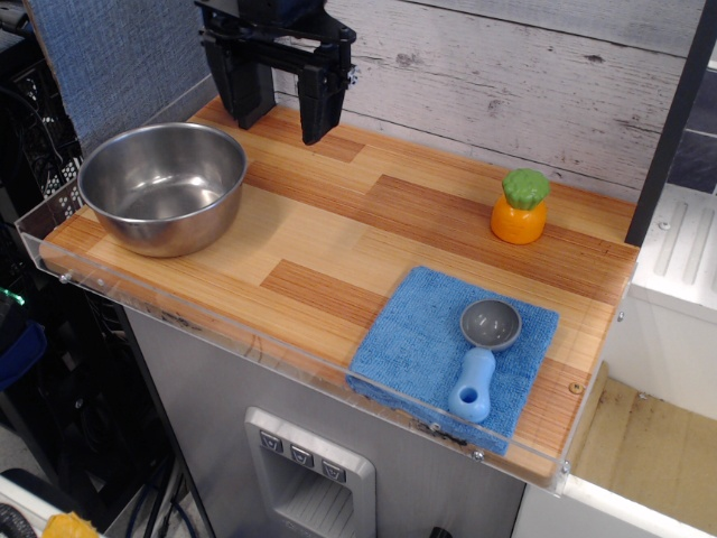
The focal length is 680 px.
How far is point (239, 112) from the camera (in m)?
0.41
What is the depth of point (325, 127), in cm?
39.3
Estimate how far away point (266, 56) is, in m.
0.38
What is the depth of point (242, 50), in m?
0.38
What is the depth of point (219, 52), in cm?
38.0
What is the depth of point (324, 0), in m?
0.38
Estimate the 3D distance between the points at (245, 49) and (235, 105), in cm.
3.7
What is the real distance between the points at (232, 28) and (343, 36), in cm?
7.9
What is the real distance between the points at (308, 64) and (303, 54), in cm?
1.8
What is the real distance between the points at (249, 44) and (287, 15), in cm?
3.6
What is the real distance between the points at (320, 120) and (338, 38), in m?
0.05
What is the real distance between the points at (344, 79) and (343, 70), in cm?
0.5
